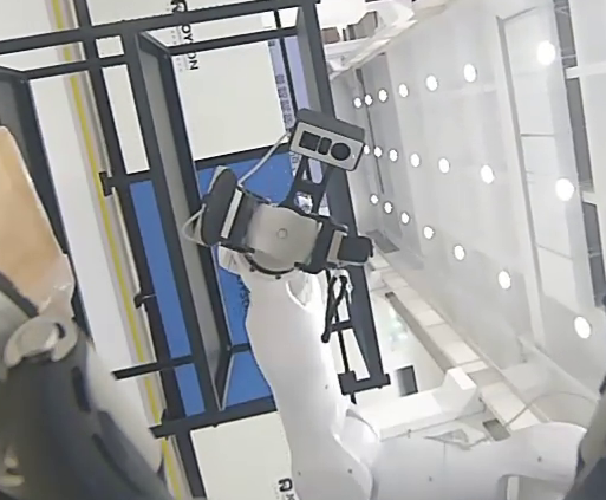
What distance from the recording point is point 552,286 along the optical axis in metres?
5.310

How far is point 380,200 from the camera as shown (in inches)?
271.59

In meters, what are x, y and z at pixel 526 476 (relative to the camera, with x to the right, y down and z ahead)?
(0.255, 0.260, 0.649)

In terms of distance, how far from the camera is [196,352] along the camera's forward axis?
1.198m

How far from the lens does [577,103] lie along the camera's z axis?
15.394ft

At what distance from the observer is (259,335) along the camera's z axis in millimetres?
565

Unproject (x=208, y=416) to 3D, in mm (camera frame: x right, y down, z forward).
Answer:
(-192, 339, 1231)

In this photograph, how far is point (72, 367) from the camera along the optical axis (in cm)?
8.3

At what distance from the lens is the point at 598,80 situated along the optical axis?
4453 mm

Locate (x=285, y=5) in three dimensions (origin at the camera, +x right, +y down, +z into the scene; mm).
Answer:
(-36, -455, 1022)

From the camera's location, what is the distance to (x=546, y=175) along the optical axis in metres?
5.102

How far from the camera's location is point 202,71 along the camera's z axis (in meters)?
2.956
